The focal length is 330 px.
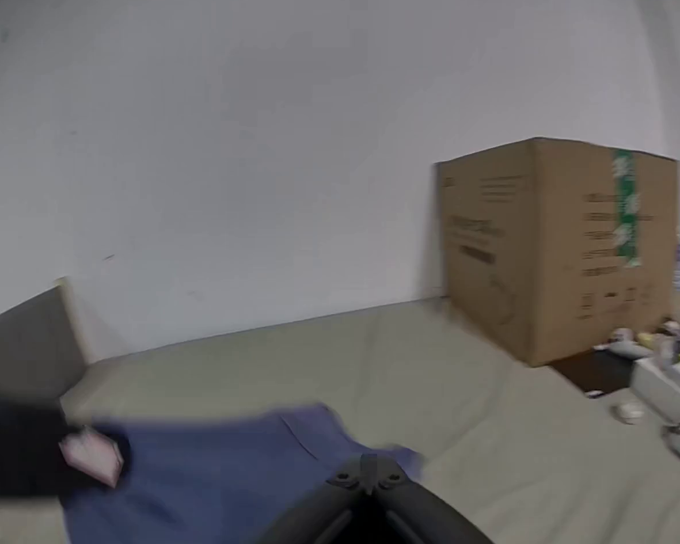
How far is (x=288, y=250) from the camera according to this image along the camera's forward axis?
113.8 centimetres

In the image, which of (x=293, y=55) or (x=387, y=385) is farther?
(x=293, y=55)

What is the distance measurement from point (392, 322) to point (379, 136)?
63.8 centimetres

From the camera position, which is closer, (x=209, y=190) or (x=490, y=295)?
(x=490, y=295)

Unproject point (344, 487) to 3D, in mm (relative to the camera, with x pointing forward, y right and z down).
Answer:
(78, 0, 60)

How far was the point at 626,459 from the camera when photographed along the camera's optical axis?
304mm

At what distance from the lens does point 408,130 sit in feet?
3.563

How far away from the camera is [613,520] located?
0.223 meters

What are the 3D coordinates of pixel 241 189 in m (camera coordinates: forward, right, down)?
(1.086, -0.338, -0.288)

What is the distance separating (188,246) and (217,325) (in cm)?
31.1

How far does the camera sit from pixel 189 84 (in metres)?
0.992

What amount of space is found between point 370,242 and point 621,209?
2.617 ft

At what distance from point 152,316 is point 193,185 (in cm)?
51.4

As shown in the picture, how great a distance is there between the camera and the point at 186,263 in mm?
1113

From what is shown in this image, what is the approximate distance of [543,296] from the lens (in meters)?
0.587

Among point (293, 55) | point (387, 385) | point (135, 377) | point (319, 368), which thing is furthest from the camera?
point (293, 55)

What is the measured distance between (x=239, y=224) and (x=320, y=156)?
0.357 meters

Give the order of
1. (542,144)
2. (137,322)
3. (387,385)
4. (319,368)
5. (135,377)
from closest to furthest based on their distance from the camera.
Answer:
(542,144)
(387,385)
(319,368)
(135,377)
(137,322)

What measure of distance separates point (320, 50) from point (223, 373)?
43.12 inches

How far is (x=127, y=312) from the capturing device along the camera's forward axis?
1.122 m

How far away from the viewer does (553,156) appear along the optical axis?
0.523 meters

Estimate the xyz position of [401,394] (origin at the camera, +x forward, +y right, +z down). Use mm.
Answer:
(618, 122, 244)
